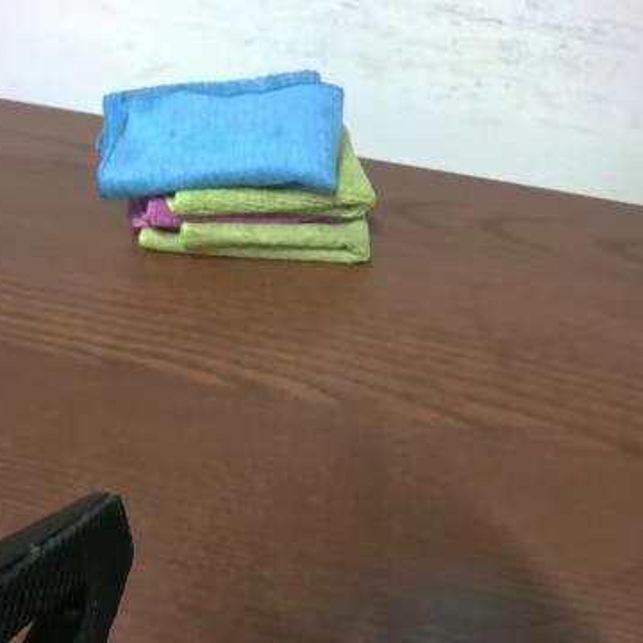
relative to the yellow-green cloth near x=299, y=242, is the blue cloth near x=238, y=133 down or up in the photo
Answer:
up
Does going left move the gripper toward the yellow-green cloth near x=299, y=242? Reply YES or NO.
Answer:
YES
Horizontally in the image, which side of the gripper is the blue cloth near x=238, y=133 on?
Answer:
left
